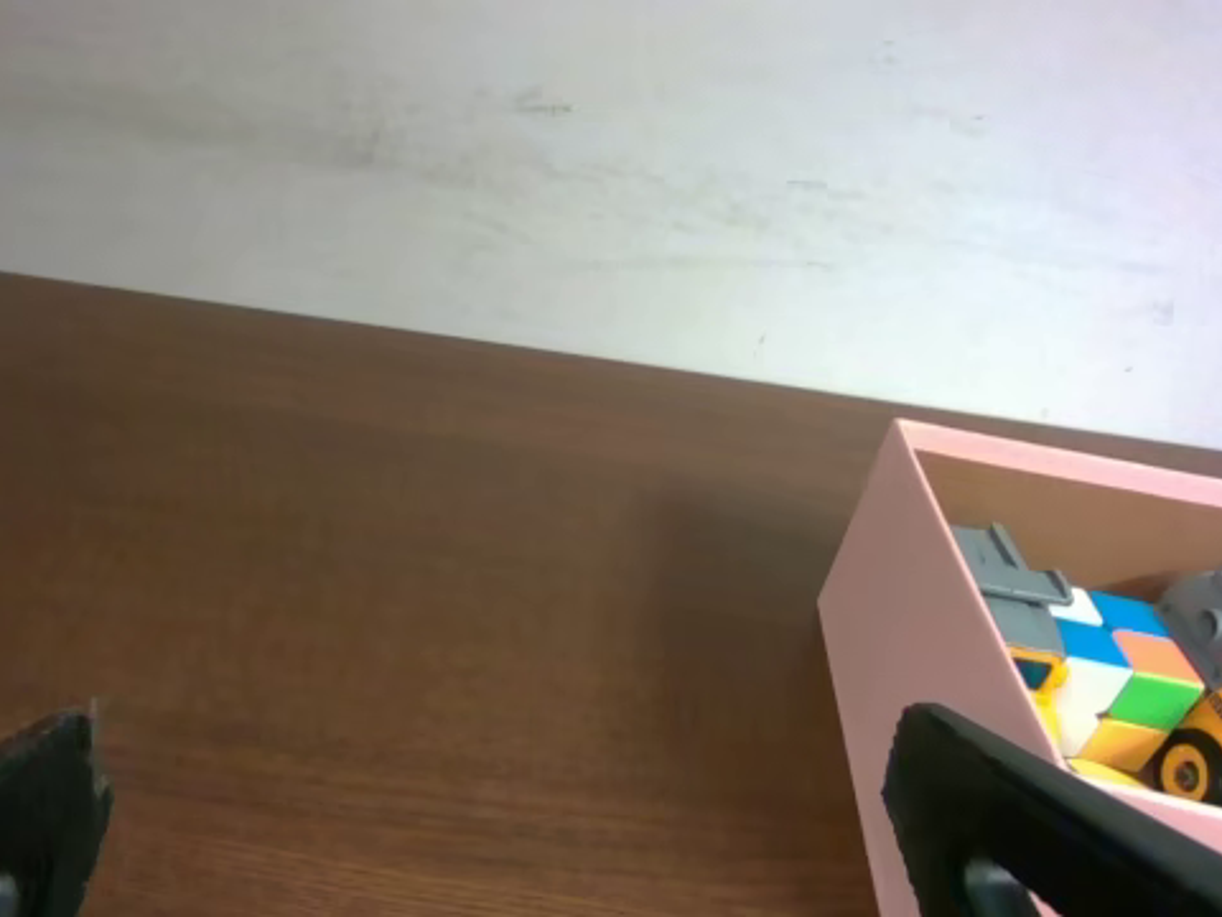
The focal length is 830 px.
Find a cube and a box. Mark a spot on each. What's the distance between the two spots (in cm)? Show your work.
Cube: at (1154, 701), depth ~ 30.6 cm
Box: at (1121, 523), depth ~ 34.6 cm
Gap across the image ~ 6.6 cm
Depth gap = 34.6 - 30.6 = 4.0 cm
Distance = sqrt(gap across the image**2 + depth gap**2) = sqrt(6.6**2 + 4.0**2) = 7.7 cm
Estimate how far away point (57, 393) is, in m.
0.488
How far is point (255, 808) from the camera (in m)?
0.271
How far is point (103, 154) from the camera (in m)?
0.581
